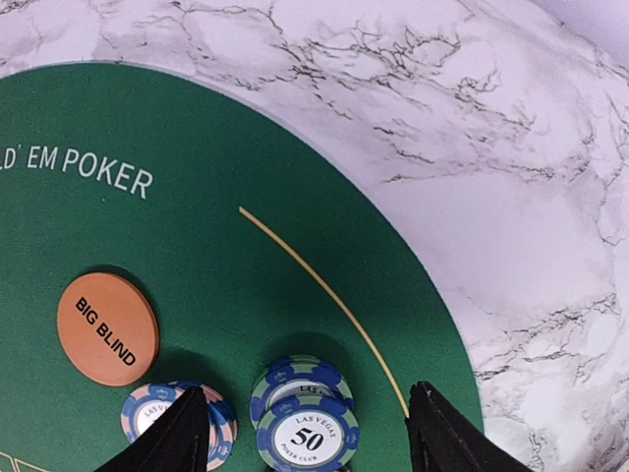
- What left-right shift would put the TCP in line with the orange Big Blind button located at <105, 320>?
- left: 83 millimetres
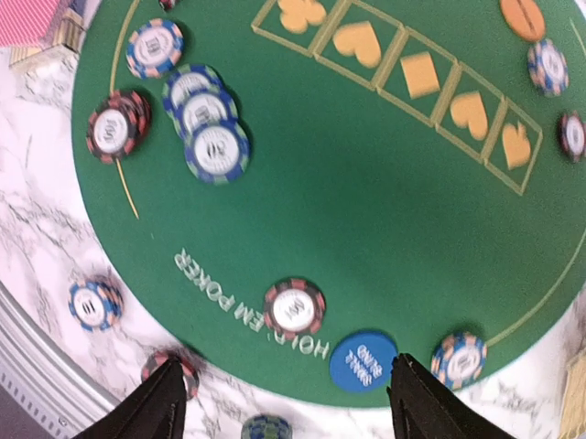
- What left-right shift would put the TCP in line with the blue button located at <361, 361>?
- right: 51 millimetres
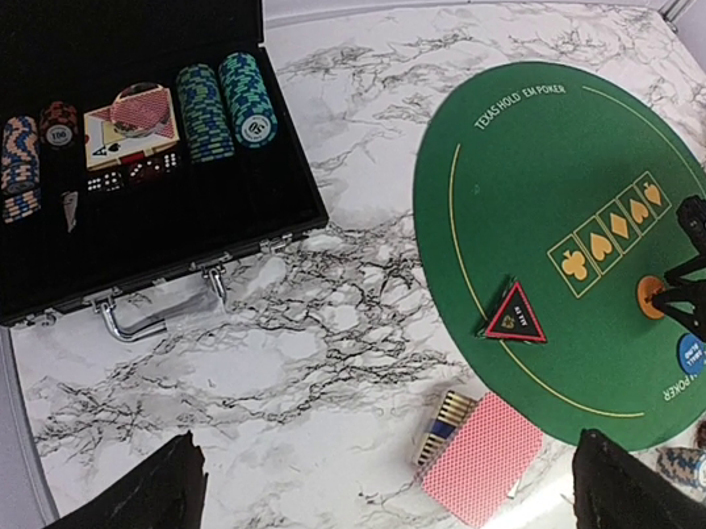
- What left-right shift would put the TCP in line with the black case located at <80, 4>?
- left: 265 millimetres
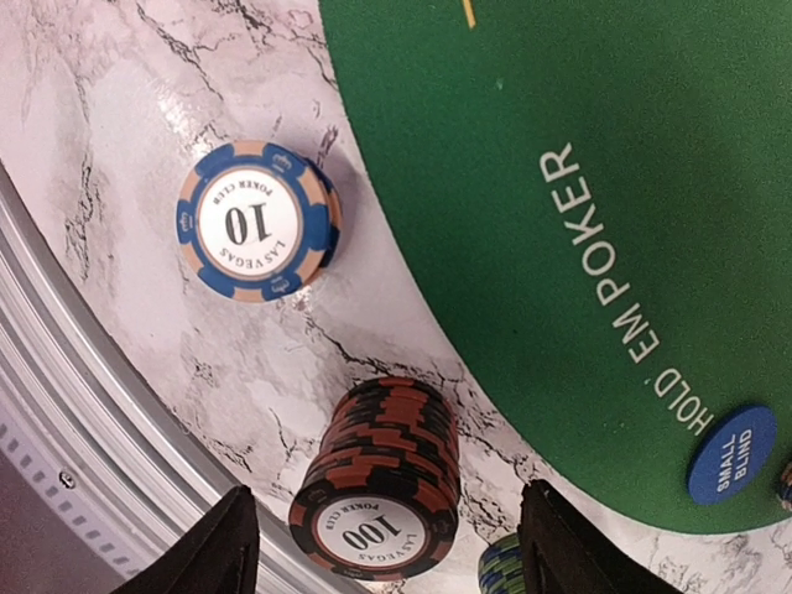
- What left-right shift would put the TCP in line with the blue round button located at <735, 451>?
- right: 139 millimetres
